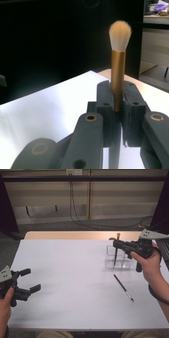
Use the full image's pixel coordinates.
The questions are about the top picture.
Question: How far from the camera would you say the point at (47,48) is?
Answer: 115.2 cm

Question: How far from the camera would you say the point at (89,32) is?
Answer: 134.2 cm

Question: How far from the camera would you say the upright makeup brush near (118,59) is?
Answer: 7.9 cm

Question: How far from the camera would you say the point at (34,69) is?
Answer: 113.4 cm

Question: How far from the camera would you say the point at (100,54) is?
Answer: 149.0 cm

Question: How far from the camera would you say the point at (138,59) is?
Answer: 136.3 cm

